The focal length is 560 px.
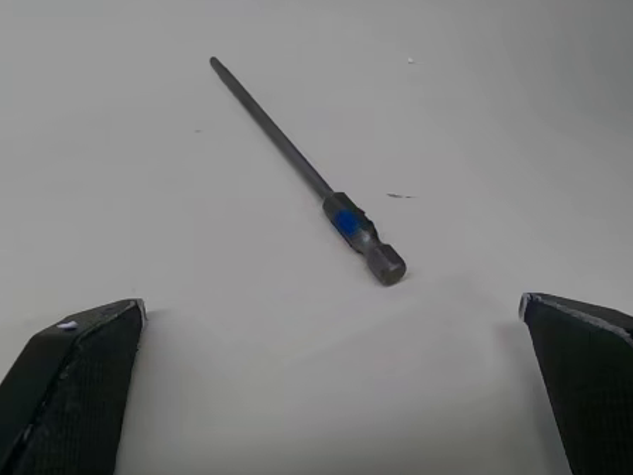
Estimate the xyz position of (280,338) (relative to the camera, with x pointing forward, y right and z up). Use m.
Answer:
(0.105, -0.007, -0.019)

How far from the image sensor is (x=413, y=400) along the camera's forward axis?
0.329ft

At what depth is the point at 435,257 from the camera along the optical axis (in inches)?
4.85

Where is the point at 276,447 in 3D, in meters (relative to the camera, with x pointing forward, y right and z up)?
(0.091, -0.007, -0.035)

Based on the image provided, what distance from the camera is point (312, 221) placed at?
0.13 metres

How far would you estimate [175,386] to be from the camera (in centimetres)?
9.6

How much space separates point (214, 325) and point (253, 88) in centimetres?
8.1

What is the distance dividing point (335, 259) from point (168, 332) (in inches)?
1.51

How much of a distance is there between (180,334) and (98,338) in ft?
0.08

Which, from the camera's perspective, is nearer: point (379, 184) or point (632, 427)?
point (632, 427)

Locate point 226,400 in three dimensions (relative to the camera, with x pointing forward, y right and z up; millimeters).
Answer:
(96, -16, -29)

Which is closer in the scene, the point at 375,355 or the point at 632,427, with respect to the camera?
the point at 632,427

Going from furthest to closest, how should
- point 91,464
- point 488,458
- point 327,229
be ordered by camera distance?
point 327,229 > point 488,458 > point 91,464

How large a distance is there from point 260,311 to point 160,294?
0.79 inches

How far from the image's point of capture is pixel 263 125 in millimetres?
148

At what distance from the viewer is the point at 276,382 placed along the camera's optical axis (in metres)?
0.10

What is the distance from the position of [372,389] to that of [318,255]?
32mm

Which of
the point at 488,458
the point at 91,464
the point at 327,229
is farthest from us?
the point at 327,229

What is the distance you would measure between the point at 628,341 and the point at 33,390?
2.98 inches

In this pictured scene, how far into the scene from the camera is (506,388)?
105 mm

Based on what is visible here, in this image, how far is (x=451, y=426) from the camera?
9.8 centimetres

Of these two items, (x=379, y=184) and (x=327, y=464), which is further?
(x=379, y=184)

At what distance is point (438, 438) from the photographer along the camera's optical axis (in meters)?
0.10
